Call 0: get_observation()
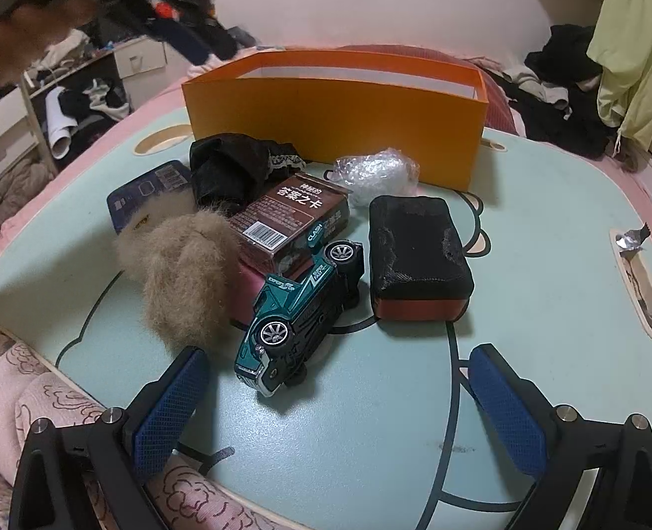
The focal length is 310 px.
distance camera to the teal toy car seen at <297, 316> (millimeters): 98
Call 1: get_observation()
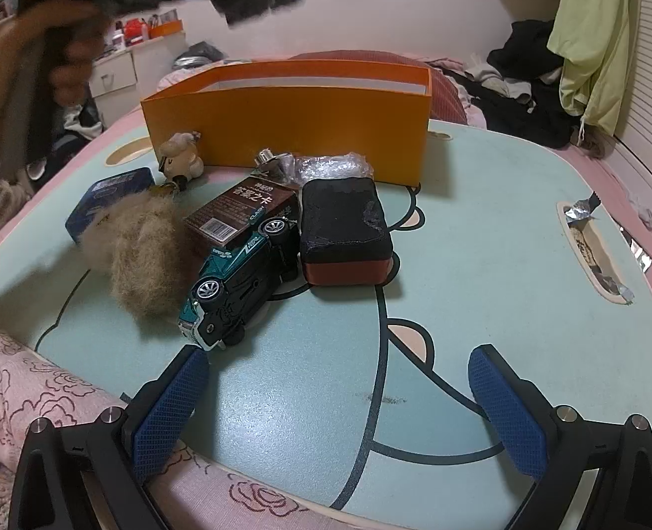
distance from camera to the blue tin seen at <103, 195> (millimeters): 182
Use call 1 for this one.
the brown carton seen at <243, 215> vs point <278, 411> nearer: point <278, 411>
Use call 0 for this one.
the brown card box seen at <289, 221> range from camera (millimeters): 141
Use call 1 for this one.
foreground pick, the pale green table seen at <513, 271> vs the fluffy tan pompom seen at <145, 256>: fluffy tan pompom
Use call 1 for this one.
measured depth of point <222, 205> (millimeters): 154
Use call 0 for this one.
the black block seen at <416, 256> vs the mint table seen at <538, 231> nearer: black block
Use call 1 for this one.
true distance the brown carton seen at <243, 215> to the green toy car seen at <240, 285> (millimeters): 42
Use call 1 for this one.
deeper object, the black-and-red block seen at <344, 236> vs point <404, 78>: point <404, 78>
